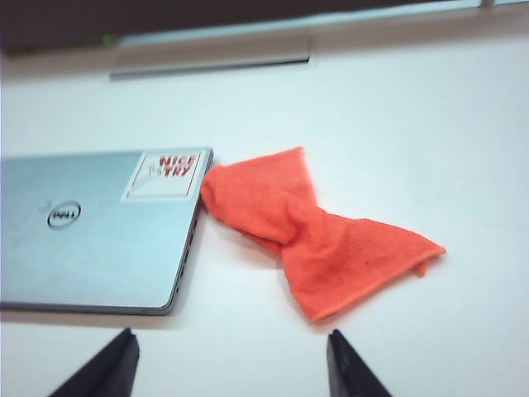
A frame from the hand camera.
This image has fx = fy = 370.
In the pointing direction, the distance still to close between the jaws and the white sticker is 35.3 centimetres.
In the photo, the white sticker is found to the left of the gripper.
